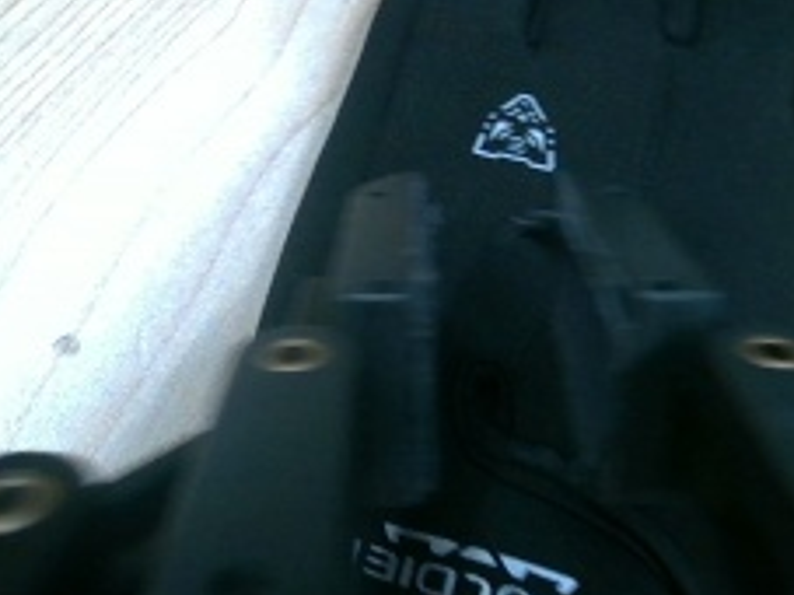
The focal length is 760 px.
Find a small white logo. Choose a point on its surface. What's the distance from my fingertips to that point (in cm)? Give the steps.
Where the fingertips would meet: at (501, 262), depth ≈ 11.2 cm
Small white logo: at (519, 134), depth ≈ 13.4 cm
Ahead = object depth - fingertip depth = 13.4 - 11.2 = 2.2 cm
Right of the fingertips ≈ 0.5 cm
Down from the fingertips ≈ -2.2 cm
Straight-line distance = sqrt(ahead^2 + right^2 + down^2) = sqrt(2.2^2 + 0.5^2 + (-2.2)^2) = 3.2 cm
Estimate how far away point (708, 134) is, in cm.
14.6
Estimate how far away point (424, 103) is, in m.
0.14
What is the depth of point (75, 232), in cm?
13.8
